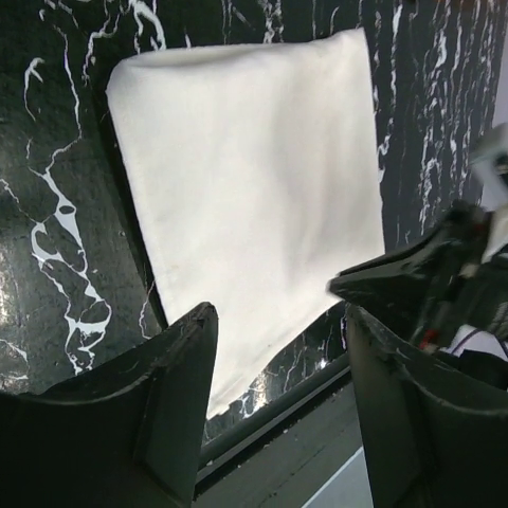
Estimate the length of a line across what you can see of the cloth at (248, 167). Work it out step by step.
Real span ~ 24.6 cm
Edge pixels: (234, 45), (271, 358)
Span in the image = sqrt((271 - 234)**2 + (358 - 45)**2) = 315 px
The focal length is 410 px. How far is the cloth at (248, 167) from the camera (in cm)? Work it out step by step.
Depth = focal length * real span / span in the image = 410 * 24.6 / 315 = 32.0 cm
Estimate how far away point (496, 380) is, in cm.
52.1
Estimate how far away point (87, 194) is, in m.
0.22
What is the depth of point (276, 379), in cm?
38.4
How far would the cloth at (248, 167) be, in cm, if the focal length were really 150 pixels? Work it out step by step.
Depth = focal length * real span / span in the image = 150 * 24.6 / 315 = 11.7 cm
